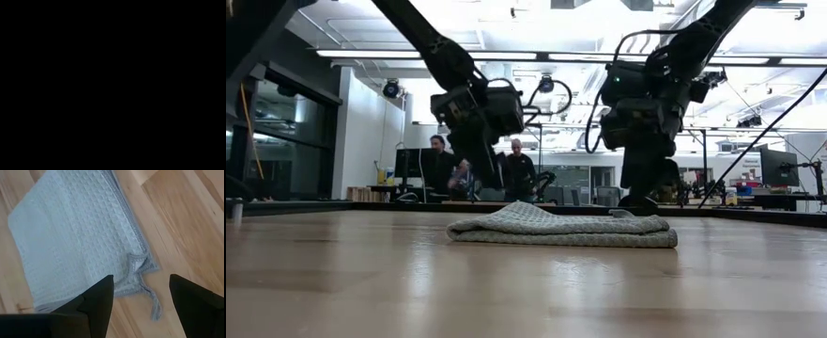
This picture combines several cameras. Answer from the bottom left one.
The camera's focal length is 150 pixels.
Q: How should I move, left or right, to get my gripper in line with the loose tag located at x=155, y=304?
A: right
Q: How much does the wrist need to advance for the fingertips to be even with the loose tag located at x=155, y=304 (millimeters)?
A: 19
